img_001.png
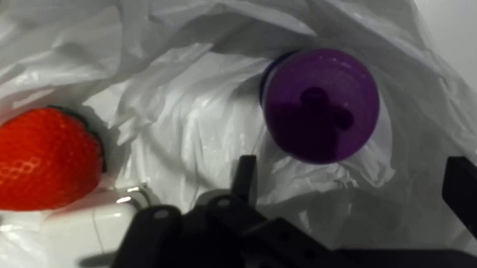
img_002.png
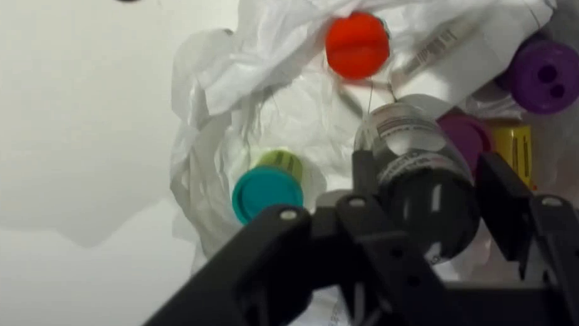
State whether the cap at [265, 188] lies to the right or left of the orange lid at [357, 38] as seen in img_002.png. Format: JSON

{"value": "left"}

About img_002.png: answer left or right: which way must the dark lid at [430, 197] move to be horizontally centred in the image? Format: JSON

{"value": "left"}

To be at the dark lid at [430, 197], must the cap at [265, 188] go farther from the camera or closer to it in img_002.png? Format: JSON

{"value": "closer"}

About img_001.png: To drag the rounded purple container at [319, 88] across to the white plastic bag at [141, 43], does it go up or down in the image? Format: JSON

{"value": "up"}

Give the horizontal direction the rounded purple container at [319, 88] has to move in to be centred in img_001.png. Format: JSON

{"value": "left"}

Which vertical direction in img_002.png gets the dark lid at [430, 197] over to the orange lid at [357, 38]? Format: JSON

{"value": "up"}

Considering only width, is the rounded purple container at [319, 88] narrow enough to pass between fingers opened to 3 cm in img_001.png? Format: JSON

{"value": false}

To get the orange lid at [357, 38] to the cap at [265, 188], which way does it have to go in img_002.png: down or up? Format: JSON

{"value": "down"}

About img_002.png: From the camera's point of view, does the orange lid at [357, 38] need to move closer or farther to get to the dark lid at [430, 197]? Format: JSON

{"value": "closer"}

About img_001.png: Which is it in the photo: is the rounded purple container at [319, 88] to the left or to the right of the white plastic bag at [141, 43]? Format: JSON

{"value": "right"}

